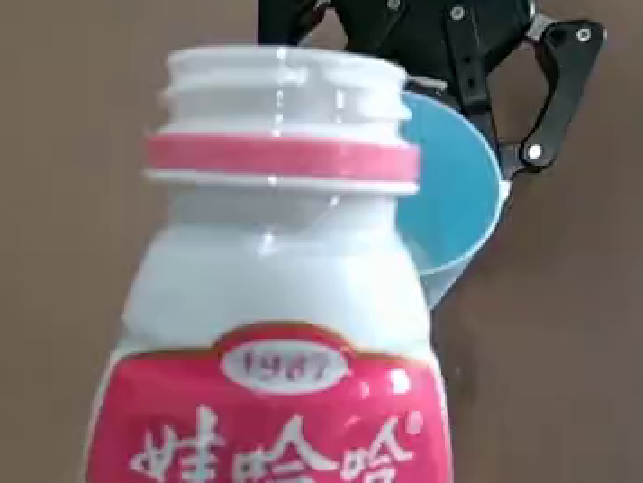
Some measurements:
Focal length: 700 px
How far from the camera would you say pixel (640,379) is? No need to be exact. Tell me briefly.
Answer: In camera coordinates, pixel (640,379) has a depth of 293mm.
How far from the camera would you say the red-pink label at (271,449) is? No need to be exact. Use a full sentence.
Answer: In camera coordinates, the red-pink label at (271,449) has a depth of 82mm.
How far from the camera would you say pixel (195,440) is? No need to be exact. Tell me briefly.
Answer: In camera coordinates, pixel (195,440) has a depth of 83mm.
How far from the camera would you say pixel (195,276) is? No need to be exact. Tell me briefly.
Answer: In camera coordinates, pixel (195,276) has a depth of 89mm.
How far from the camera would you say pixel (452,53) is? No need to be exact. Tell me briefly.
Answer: In camera coordinates, pixel (452,53) has a depth of 284mm.
